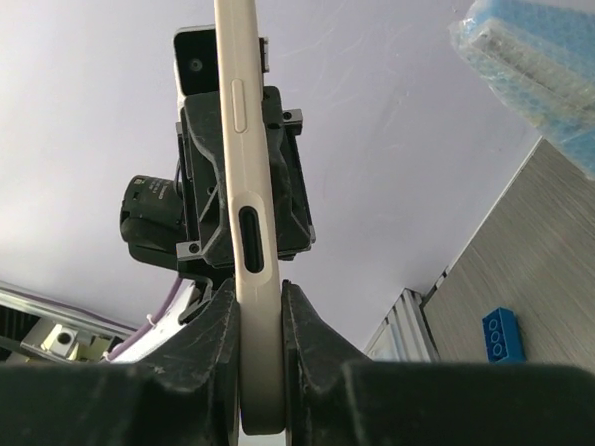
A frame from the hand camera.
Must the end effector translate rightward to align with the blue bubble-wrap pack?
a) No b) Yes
b
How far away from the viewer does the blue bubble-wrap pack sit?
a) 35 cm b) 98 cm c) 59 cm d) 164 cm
a
